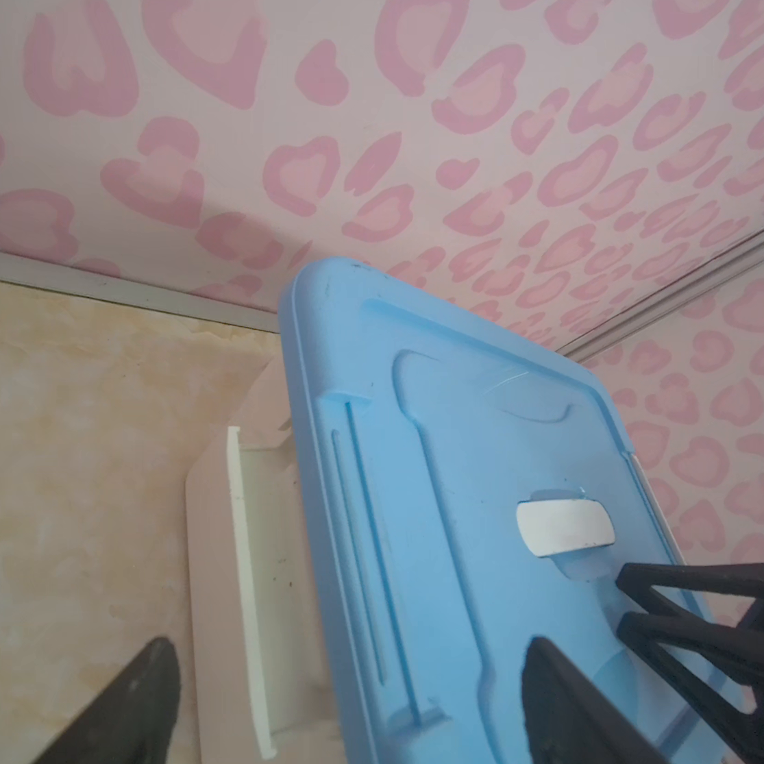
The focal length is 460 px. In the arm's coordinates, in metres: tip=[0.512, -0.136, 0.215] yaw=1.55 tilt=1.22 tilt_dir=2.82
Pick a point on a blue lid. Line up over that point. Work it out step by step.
Blue lid: at (452, 423)
Spot straight below the gripper: (71, 728)
Error right in the picture ≈ 0.083 m
Error up in the picture ≈ 0.103 m
Picture right, in the arm's axes = (cos(yaw), sin(yaw)) = (cos(1.55), sin(1.55)) = (0.021, 1.000)
Picture up, in the arm's axes = (-sin(yaw), cos(yaw)) = (-1.000, 0.021)
Move = error right × picture right + error up × picture up = 0.083 × (0.021, 1.000) + 0.103 × (-1.000, 0.021) = (-0.101, 0.085) m
Target = tip + move = (0.512, -0.136) + (-0.101, 0.085) = (0.411, -0.051) m
Length of the move = √((-0.101)² + 0.085²) = 0.132 m
Lined up to begin with (within 0.02 m)? 0.132 ≥ 0.02, so no
